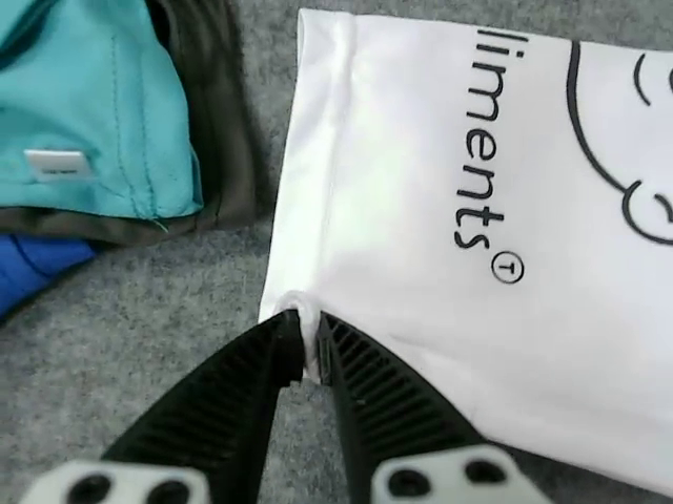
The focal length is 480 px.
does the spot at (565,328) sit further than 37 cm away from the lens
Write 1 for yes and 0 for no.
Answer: 0
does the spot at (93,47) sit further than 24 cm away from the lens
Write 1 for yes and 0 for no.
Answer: 0
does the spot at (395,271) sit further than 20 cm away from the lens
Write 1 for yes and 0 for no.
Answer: 0
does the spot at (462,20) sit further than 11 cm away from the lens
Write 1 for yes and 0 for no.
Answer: 1
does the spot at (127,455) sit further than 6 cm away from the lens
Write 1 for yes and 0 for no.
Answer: 1
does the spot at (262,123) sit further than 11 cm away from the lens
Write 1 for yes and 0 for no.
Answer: 1
